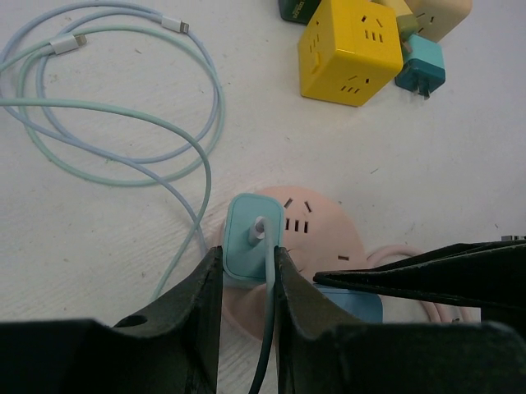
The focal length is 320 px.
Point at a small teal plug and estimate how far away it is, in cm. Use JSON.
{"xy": [419, 70], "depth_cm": 29.3}
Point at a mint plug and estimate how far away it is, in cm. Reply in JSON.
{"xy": [251, 243], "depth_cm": 14.7}
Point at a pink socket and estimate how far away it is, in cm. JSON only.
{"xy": [316, 229], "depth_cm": 20.6}
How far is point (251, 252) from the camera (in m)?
0.147
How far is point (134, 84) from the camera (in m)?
0.228
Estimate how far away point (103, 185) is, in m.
0.203
